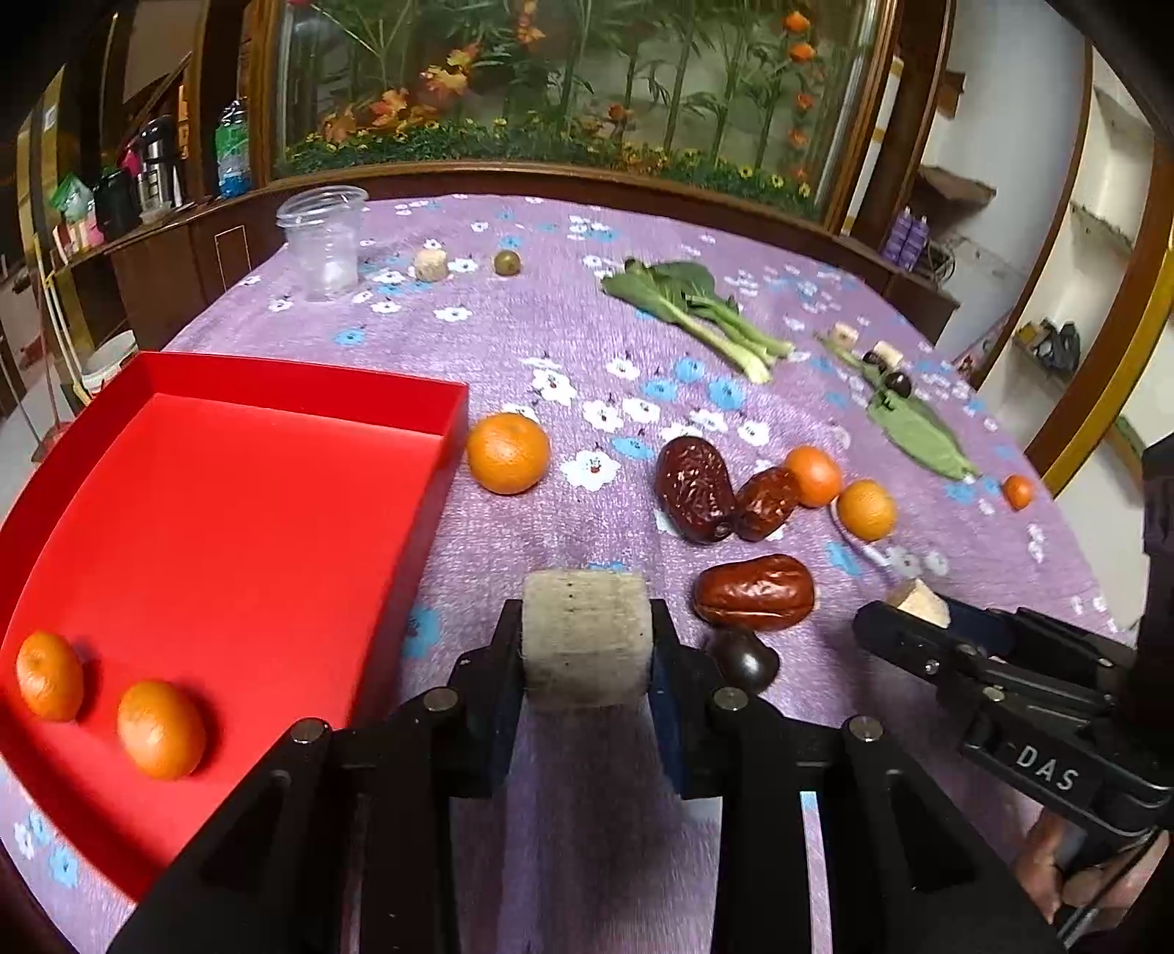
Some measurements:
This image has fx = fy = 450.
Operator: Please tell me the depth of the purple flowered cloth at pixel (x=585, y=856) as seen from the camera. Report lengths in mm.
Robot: Approx. 103 mm
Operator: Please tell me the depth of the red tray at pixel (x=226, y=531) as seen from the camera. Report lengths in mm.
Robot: Approx. 148 mm
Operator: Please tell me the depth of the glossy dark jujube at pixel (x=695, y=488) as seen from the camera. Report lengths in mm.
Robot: Approx. 182 mm
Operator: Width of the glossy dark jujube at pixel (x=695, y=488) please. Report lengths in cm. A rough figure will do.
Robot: Approx. 3 cm
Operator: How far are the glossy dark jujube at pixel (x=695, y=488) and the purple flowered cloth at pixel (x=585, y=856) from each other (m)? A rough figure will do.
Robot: Approx. 0.14 m
